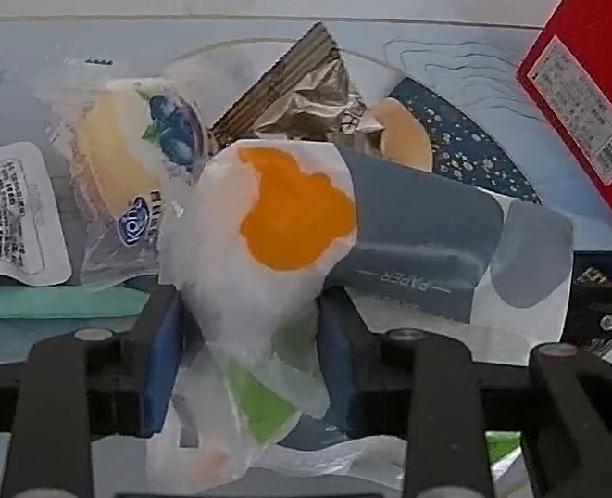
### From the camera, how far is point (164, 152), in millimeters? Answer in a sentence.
Point (164, 152) lies at roughly 249 millimeters from the camera.

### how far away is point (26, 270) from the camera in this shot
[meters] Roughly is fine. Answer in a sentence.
From where the picture was taken, point (26, 270) is about 0.24 meters away.

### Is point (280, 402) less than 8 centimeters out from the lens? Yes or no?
no

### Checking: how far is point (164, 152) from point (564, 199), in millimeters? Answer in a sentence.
From point (164, 152) to point (564, 199) it is 258 millimeters.

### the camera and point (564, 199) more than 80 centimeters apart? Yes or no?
no

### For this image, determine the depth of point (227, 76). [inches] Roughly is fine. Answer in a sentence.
The z-distance from the camera to point (227, 76) is 14 inches.

